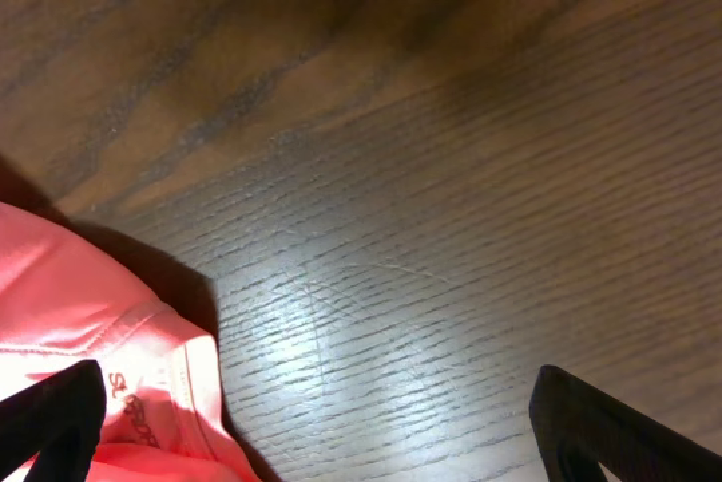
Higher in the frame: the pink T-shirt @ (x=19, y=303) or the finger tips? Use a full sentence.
The pink T-shirt @ (x=19, y=303) is higher in the frame.

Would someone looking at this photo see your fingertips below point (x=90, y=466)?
No.

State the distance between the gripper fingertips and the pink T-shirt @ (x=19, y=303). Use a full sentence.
The pink T-shirt @ (x=19, y=303) sits 10.8 cm from the gripper's fingertips.

